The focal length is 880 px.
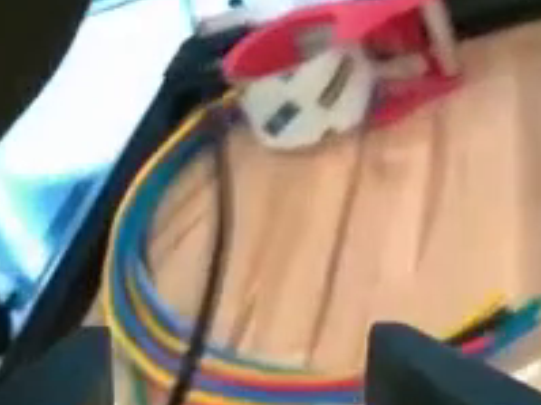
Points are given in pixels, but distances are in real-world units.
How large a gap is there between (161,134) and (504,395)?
1.734 feet

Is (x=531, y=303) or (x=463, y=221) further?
(x=463, y=221)

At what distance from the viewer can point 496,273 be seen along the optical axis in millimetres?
397

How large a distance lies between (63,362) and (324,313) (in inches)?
13.03

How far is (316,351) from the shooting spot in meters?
0.397

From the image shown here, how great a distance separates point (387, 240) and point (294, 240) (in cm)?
5.3

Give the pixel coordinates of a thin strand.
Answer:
(186, 381)

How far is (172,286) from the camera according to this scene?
0.476 metres

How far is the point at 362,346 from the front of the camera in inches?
15.28

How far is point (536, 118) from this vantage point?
1.588ft

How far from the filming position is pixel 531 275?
389 mm

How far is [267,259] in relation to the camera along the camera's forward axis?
18.38 inches

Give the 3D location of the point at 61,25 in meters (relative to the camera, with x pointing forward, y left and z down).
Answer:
(0.113, 0.028, -0.023)

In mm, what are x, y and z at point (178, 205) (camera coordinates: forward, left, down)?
(549, 59, 2)

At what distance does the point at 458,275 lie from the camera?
1.331 feet

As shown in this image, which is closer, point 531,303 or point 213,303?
point 531,303

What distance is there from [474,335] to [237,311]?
0.130m
